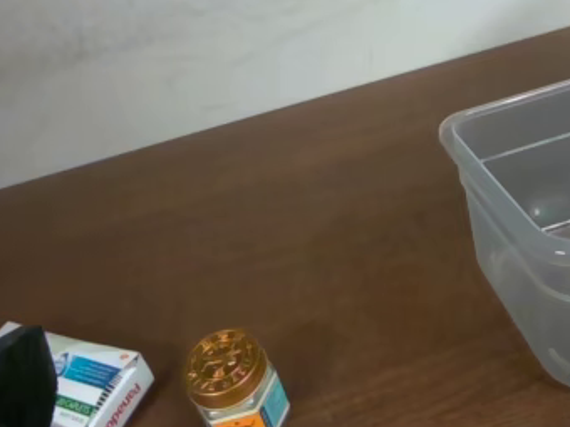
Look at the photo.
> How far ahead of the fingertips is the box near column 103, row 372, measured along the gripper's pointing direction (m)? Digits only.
0.148
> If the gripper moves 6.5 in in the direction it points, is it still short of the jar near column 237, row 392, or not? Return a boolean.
False
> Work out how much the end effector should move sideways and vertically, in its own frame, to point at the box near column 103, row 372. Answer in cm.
left: 12.2 / down: 16.8
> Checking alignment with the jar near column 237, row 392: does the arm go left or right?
left
